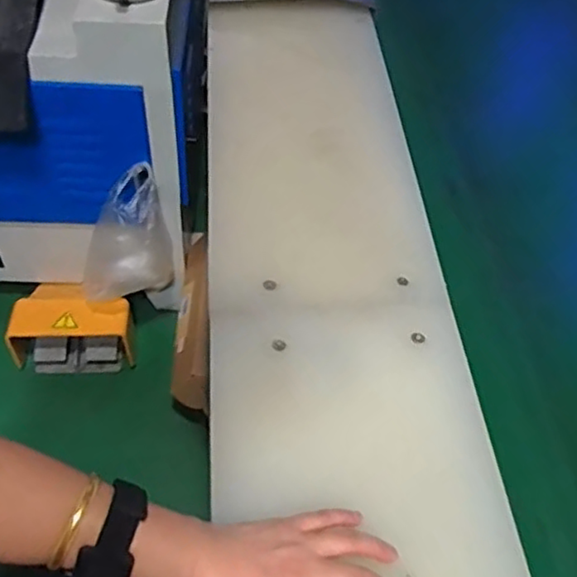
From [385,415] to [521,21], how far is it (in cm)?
108.2

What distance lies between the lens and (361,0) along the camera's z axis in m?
1.007

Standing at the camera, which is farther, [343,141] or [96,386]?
[96,386]

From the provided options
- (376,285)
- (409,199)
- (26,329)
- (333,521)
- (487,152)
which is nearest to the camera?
(333,521)

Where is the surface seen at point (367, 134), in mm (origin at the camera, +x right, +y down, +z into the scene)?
(94, -182, 768)

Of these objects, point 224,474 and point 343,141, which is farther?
point 343,141

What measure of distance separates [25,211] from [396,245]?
2.893 feet

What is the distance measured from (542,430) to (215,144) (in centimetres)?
47.4

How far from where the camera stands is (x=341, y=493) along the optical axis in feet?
1.740

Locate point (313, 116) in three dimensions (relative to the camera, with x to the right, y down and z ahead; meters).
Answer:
(0.029, -0.204, 0.769)

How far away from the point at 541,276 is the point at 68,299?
97.2 cm

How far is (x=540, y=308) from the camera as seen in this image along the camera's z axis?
2.354ft

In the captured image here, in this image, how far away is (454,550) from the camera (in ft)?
1.632

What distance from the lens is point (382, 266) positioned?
669 mm

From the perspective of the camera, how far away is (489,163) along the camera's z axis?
2.879 ft

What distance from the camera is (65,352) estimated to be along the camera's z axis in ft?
4.768

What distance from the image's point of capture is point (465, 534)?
0.505 m

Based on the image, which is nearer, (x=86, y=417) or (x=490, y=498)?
(x=490, y=498)

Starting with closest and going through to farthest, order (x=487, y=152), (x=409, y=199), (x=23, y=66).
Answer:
(x=409, y=199)
(x=487, y=152)
(x=23, y=66)

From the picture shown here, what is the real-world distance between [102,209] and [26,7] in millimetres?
368

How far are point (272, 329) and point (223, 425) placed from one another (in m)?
0.109

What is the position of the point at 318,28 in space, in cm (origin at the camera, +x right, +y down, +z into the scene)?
(4.1, -35.8, 89.4)

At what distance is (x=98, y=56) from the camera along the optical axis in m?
1.043
